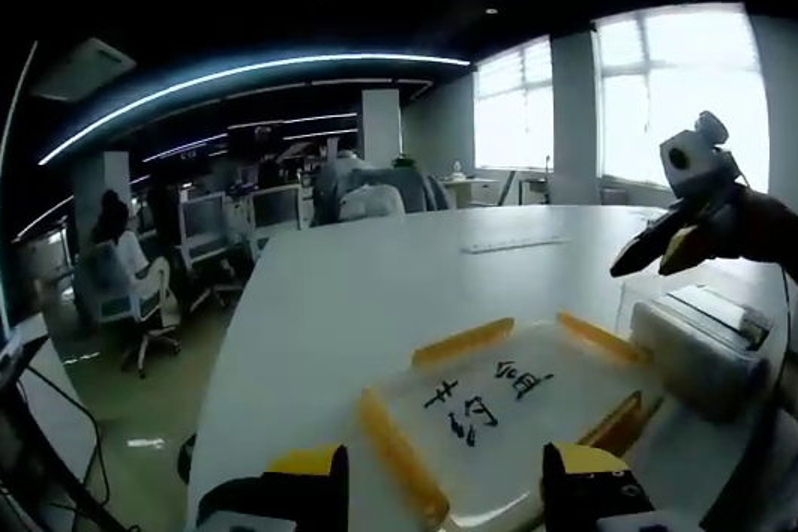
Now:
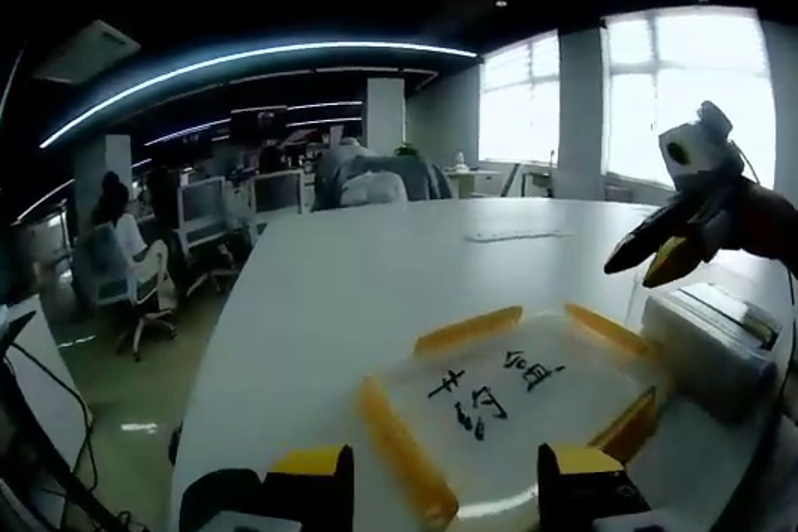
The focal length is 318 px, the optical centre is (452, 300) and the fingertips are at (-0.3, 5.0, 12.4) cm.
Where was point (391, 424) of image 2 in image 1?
[390, 437]
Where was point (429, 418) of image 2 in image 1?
[425, 428]
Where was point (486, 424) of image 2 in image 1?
[477, 432]
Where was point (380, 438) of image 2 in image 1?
[380, 450]
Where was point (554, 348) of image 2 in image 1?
[545, 357]
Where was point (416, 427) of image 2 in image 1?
[412, 437]
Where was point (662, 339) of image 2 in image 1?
[651, 345]
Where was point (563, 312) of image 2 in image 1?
[555, 321]
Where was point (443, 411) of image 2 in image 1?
[437, 420]
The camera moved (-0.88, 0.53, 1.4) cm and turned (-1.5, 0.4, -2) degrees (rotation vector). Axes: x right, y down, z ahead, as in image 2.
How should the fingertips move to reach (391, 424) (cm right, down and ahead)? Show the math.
Match in image 1: (390, 437)
Lens distortion: small
Corrected for the turn = (390, 437) rotated by (1.5, -0.4, 2) degrees = (384, 425)
Parallax in x = 384 - 391 = -7 px, too small to triangulate
Depth: about 17.2 cm
Right of the camera: about -3.6 cm
Down from the camera: about 7.2 cm
From the fingertips = (right, down, depth) - fingertips = (-3.6, 7.2, 17.2) - (-0.3, 5.0, 12.4) = (-3.3, 2.2, 4.8) cm
Would the fingertips close on that exact spot? no
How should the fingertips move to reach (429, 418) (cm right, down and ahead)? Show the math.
Match in image 1: (425, 428)
Lens distortion: too large to triangulate
Depth: about 20.3 cm
Right of the camera: about -1.6 cm
Down from the camera: about 8.0 cm
From the fingertips = (right, down, depth) - fingertips = (-1.6, 8.0, 20.3) - (-0.3, 5.0, 12.4) = (-1.3, 3.0, 7.9) cm
Would the fingertips close on that exact spot? no
